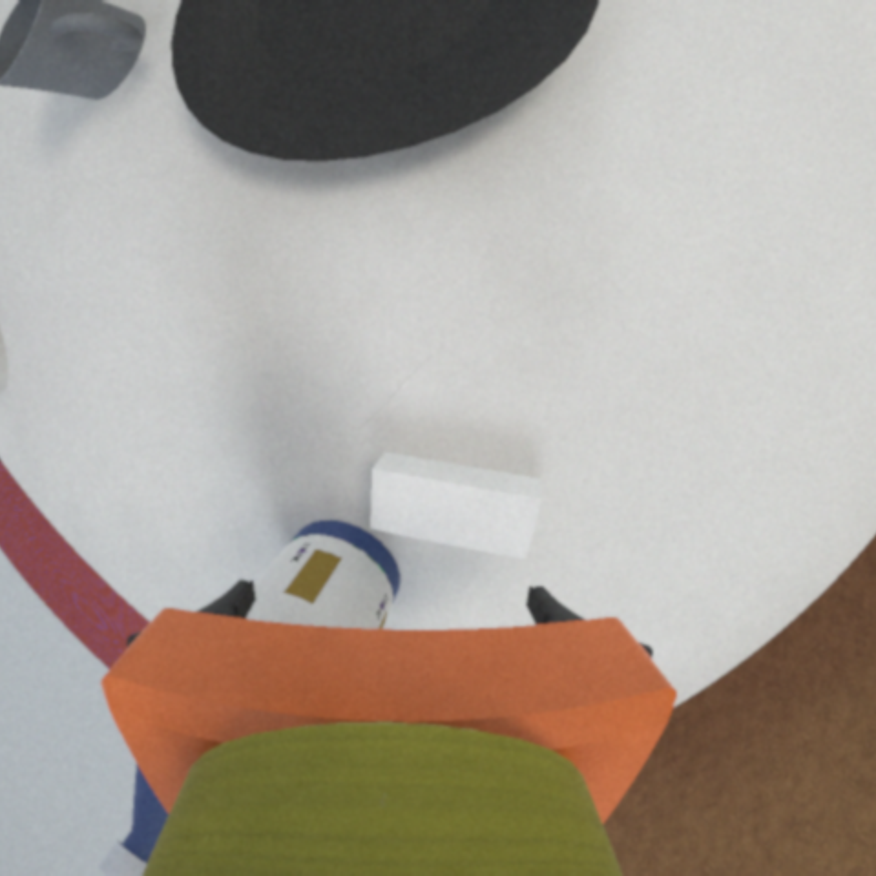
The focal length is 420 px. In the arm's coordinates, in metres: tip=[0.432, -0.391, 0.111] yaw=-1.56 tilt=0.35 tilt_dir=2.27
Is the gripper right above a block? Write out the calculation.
Block: pixel (455, 504)
Where the gripper would land: (424, 518)
Offset right in the picture ≈ 0.013 m
Offset up in the picture ≈ 0.010 m
Picture right, in the arm's axes = (cos(yaw), sin(yaw)) = (cos(-1.56), sin(-1.56)) = (0.011, -1.000)
Picture up, in the arm's axes = (-sin(yaw), cos(yaw)) = (1.000, 0.011)
Move = offset right × picture right + offset up × picture up = 0.013 × (0.011, -1.000) + 0.010 × (1.000, 0.011) = (0.010, -0.013) m
Target = tip + move = (0.432, -0.391) + (0.010, -0.013) = (0.442, -0.404) m
Length of the move = √(0.010² + (-0.013)²) = 0.016 m
Lined up (within 0.02 m)? 0.016 < 0.02, so yes
